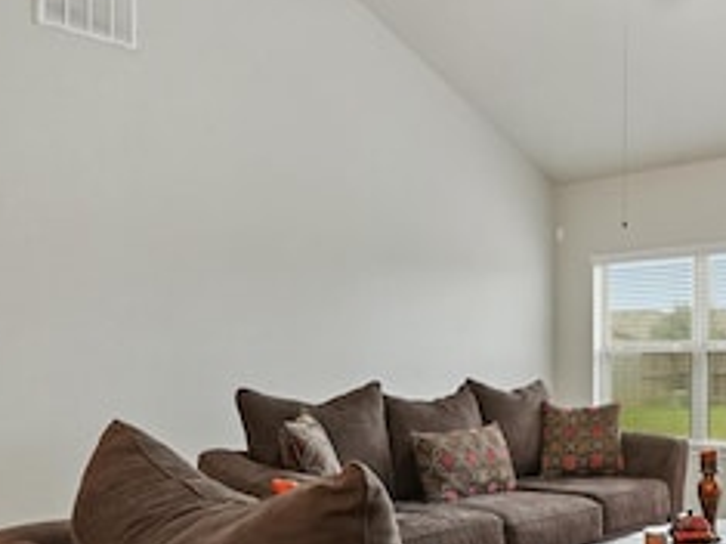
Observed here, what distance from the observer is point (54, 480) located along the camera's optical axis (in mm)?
4002

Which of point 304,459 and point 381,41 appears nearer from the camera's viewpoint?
point 304,459

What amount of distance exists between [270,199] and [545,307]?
2453 mm

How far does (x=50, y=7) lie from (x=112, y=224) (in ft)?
3.11

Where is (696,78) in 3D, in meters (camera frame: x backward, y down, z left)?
(-4.72, -1.12, -1.94)

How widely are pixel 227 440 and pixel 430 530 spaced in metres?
1.55

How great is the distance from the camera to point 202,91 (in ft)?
15.2

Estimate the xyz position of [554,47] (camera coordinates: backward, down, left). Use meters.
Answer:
(-5.00, -1.30, -1.16)

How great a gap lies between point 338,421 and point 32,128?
5.96 feet

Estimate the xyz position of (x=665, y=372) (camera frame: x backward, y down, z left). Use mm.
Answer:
(-5638, 707, -2149)

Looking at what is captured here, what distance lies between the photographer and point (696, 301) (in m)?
5.44

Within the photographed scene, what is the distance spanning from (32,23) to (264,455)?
2.11 metres

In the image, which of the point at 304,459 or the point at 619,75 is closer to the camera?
the point at 304,459

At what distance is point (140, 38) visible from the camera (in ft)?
14.6

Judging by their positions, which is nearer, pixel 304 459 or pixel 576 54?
pixel 304 459

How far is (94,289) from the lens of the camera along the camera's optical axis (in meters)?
4.21

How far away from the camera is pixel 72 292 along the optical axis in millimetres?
4147

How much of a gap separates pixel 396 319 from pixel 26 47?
233 centimetres

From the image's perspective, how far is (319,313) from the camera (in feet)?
16.2

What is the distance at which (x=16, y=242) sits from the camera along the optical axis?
13.2ft

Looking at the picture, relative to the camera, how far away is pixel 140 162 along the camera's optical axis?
4.40 metres

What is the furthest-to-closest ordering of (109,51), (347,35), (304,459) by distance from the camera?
(347,35) > (109,51) > (304,459)

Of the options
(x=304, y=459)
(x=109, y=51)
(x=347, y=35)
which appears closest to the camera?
(x=304, y=459)
